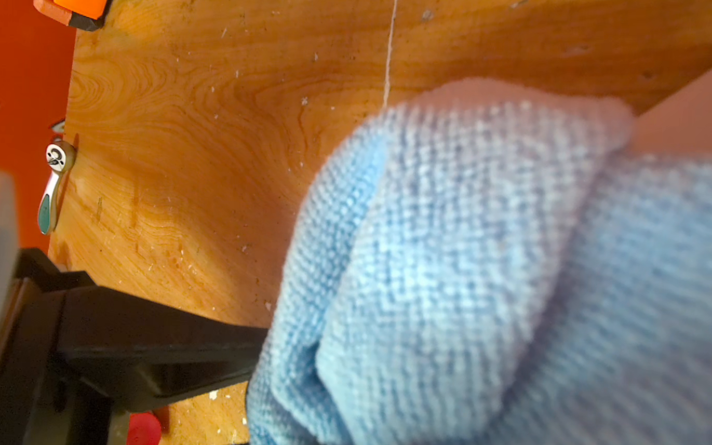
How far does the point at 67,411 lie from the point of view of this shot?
About 3.8 inches
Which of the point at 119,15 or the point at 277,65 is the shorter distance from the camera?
The point at 277,65
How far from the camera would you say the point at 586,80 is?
About 3.5 inches
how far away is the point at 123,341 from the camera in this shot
About 3.8 inches
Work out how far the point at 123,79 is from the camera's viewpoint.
About 13.1 inches
